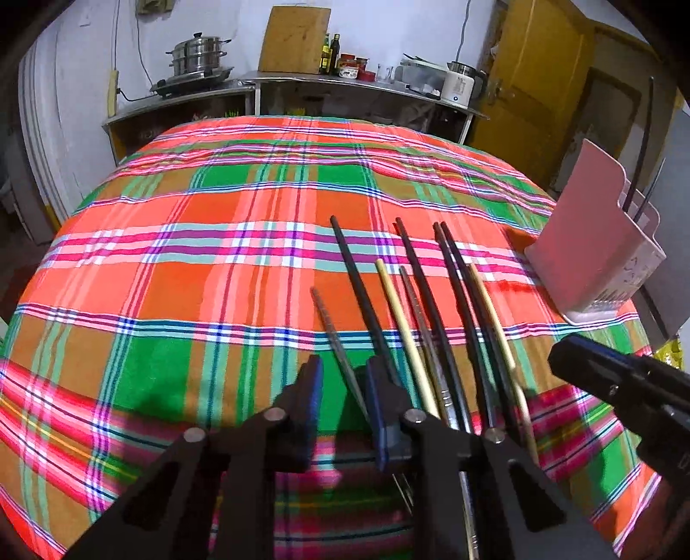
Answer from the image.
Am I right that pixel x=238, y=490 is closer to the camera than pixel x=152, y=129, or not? Yes
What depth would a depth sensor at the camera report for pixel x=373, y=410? Approximately 3.4 inches
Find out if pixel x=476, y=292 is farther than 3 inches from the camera Yes
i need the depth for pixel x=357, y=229 Approximately 7.4 inches
